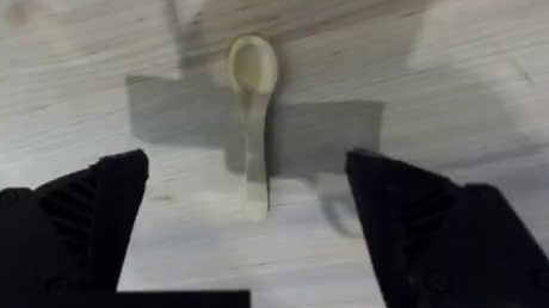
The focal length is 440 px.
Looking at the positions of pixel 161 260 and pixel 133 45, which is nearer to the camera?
pixel 133 45

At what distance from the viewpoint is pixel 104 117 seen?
0.789 feet

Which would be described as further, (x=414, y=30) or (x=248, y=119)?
(x=248, y=119)

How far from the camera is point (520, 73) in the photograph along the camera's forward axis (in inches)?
8.27

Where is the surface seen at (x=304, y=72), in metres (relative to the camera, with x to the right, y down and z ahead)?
(0.015, -0.041, 0.218)

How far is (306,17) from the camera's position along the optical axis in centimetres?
20.4

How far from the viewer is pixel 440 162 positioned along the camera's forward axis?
0.781 ft

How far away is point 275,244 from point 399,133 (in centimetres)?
10.3

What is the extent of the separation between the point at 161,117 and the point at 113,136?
33mm

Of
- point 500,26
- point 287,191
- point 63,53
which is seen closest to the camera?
point 500,26

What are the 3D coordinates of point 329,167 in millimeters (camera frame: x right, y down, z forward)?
(30, 7, 245)

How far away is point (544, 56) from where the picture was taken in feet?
0.67

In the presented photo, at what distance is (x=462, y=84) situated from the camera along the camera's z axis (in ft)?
0.70

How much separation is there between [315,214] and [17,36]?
19.2 centimetres

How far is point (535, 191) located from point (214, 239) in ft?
0.60

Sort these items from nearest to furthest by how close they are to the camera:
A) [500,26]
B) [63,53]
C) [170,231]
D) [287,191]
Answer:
1. [500,26]
2. [63,53]
3. [287,191]
4. [170,231]

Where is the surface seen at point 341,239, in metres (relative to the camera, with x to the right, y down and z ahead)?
(0.040, 0.051, 0.270)

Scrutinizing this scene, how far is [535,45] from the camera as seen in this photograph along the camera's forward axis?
20.3cm

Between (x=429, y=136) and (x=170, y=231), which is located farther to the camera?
(x=170, y=231)

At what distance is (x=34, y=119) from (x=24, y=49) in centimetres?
4.3

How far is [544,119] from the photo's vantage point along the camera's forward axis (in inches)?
8.70

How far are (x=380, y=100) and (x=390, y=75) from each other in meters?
0.01

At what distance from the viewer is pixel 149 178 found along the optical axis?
10.21 inches
